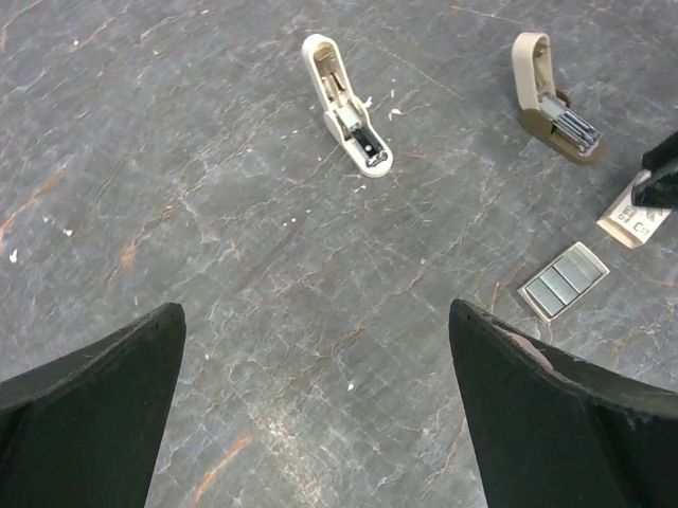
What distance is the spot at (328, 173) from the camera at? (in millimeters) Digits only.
367
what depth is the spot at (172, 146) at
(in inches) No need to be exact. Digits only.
15
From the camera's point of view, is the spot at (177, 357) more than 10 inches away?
No
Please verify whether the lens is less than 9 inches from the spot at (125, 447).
Yes
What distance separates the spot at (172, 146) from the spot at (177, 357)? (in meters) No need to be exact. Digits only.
0.28
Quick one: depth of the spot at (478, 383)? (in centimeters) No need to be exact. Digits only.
12
